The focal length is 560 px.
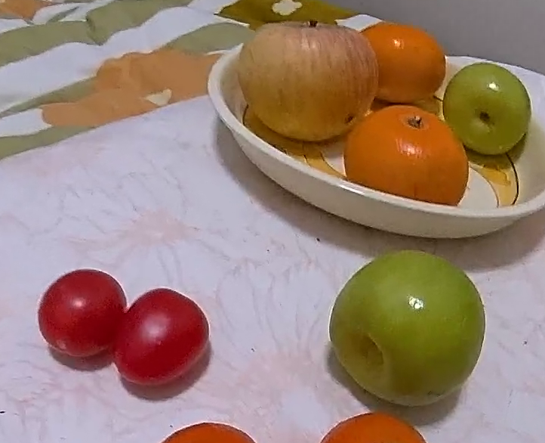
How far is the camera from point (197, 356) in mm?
184

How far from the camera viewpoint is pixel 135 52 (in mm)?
771

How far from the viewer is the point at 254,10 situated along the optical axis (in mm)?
951

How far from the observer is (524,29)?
3.004 feet

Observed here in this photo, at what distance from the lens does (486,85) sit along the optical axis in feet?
0.979

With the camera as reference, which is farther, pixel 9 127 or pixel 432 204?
pixel 9 127

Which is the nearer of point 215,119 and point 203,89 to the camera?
point 215,119

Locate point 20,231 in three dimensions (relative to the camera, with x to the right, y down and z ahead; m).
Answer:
(-0.114, 0.001, 0.240)

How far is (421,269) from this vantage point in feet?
0.588

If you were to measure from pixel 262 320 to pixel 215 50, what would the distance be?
0.638 metres

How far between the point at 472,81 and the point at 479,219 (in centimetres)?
11.0

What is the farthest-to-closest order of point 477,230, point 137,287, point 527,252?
1. point 527,252
2. point 477,230
3. point 137,287

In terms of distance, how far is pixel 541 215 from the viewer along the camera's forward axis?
0.300 meters

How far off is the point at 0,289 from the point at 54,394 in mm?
61

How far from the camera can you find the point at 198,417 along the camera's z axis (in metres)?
0.178

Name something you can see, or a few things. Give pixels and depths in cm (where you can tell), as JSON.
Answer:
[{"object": "cream bowl", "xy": [528, 193]}, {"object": "pale red apple", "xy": [306, 80], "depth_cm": 26.7}, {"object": "pink patterned cloth", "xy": [3, 216], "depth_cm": 24.7}, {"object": "small green apple", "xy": [488, 108], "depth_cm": 29.8}, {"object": "big green apple", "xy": [408, 326], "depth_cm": 16.7}]

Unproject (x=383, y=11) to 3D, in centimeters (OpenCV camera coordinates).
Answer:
(24.7, -46.0, 114.7)

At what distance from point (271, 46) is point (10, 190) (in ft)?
0.485
